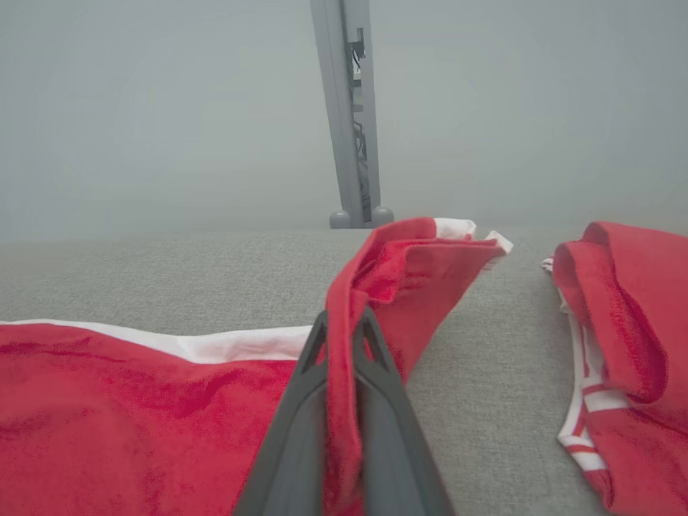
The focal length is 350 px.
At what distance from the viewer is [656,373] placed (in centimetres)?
13.5

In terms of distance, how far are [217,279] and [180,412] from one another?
0.134 m

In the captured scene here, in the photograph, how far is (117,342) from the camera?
0.209 m

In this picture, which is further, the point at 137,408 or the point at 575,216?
the point at 575,216

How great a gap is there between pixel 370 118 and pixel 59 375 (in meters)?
0.505

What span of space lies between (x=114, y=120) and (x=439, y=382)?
0.690 metres

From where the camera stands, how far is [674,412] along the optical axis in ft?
0.410

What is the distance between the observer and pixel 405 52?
50.1 centimetres

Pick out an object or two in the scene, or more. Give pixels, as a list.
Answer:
- red fabric (411, 279)

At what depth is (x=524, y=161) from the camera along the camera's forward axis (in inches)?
21.87

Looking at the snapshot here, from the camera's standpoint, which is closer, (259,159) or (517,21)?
(517,21)

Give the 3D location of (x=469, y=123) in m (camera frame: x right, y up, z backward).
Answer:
(0.185, 0.197, -0.538)

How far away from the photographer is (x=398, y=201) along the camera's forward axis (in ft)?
2.080

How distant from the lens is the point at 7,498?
0.450 feet

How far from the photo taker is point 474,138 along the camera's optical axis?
54.9 centimetres

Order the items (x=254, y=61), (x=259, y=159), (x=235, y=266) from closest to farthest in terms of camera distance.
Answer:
1. (x=235, y=266)
2. (x=254, y=61)
3. (x=259, y=159)

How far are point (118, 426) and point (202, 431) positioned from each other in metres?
0.044

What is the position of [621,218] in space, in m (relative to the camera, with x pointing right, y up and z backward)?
(0.452, 0.064, -0.578)
